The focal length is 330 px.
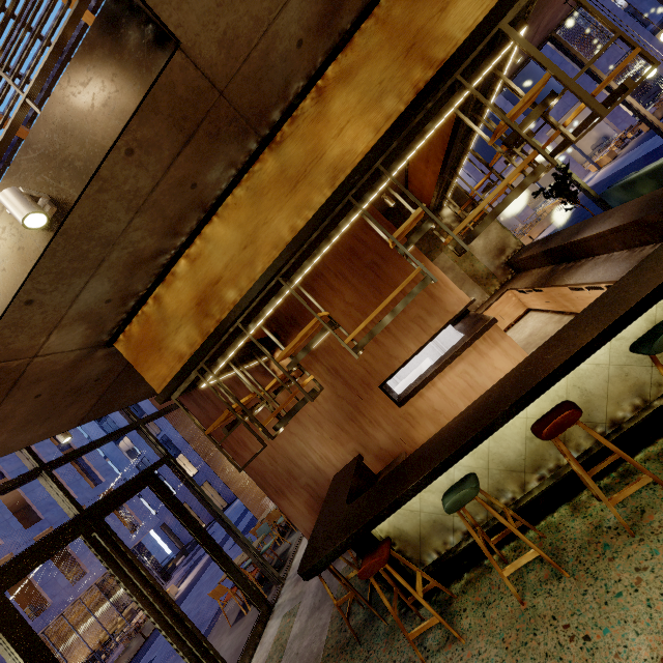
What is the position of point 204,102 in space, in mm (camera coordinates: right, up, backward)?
(-966, 1747, -2523)

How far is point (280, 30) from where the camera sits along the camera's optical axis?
2545 millimetres

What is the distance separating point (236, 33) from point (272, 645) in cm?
770

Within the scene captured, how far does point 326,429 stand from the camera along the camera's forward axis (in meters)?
6.38

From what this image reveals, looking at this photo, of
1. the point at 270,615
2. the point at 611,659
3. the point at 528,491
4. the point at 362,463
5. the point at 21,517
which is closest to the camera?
the point at 611,659

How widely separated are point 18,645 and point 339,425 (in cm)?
490

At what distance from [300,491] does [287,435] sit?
3.85 ft

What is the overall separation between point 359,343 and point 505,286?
267 inches

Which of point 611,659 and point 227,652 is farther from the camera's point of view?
point 227,652

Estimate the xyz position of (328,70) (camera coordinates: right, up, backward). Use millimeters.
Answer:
(-25, 2504, -3186)

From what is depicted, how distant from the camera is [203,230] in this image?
11.9 ft

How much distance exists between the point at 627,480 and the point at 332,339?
4.33 meters

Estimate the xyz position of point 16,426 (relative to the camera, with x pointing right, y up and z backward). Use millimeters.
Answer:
(-3708, -1114, -3896)

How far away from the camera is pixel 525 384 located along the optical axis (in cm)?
289

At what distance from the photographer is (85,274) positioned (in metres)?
2.93

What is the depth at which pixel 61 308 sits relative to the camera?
3.03m

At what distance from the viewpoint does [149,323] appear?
389cm

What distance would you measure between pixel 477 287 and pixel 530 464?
6.82 metres

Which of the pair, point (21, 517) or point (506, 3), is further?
point (21, 517)

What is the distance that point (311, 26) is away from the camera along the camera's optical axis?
8.96ft

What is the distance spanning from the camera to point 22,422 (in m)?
3.93

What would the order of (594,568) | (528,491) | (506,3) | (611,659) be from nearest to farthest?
1. (611,659)
2. (594,568)
3. (506,3)
4. (528,491)

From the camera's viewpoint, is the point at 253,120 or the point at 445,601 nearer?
the point at 253,120
